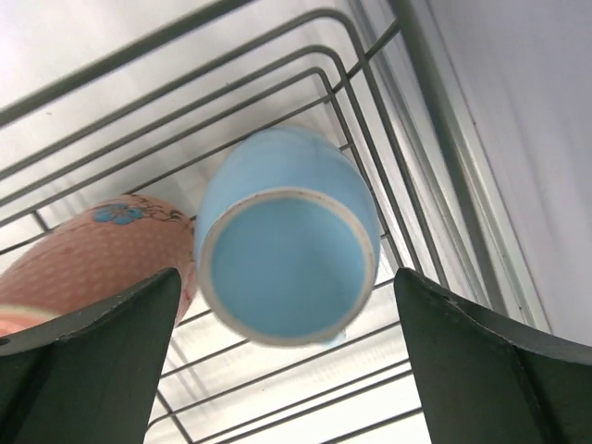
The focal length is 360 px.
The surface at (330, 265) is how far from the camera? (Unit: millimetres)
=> Close to 116 millimetres.
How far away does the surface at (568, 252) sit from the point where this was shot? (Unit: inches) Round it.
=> Somewhere near 9 inches.
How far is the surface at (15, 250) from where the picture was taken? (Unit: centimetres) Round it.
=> It's roughly 24 centimetres from the lens.
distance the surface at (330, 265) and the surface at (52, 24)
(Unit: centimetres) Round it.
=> About 22 centimetres.
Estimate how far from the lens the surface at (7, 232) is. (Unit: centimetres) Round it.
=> It's roughly 24 centimetres from the lens.
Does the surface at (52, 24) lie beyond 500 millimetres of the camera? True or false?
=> false
